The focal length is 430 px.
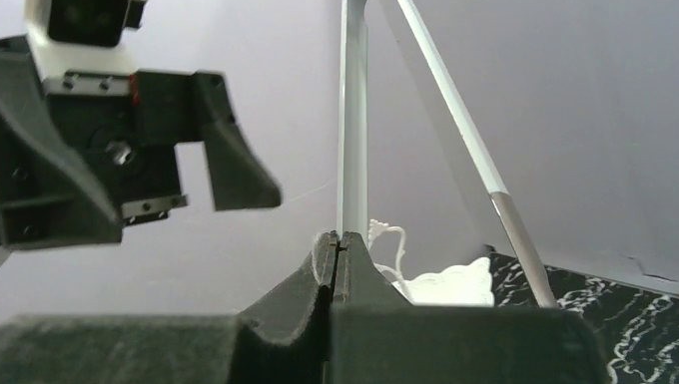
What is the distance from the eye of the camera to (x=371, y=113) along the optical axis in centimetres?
89.5

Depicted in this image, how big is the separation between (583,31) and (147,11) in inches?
26.37

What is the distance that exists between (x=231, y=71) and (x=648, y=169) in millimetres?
686

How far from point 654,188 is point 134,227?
809 millimetres

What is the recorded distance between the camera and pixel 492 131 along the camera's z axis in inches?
32.47

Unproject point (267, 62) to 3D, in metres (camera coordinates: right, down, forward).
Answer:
(-0.132, -0.238, 0.800)

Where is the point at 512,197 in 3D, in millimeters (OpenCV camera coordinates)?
(354, 12, 865)

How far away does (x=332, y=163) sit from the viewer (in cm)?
86.4

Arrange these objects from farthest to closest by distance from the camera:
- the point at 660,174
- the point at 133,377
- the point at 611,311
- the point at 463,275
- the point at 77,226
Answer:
the point at 611,311 > the point at 660,174 > the point at 463,275 > the point at 77,226 > the point at 133,377

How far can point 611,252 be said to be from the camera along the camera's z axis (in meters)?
0.717

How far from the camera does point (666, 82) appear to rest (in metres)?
0.521

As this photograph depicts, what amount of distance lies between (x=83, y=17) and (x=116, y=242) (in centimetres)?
15.6

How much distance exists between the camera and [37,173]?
22.9 cm

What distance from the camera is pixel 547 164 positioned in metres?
0.749

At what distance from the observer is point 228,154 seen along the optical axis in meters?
0.290

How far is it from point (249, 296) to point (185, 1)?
528 mm

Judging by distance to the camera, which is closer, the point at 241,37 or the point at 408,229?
the point at 241,37

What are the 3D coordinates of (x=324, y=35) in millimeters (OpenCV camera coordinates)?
(-29, -304, 842)

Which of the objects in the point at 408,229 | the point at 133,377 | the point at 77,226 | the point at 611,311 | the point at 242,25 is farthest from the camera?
the point at 408,229

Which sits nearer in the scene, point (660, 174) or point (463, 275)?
point (463, 275)

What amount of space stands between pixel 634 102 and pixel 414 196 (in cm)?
46.6

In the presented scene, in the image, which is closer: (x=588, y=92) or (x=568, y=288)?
(x=588, y=92)

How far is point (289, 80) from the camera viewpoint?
820mm
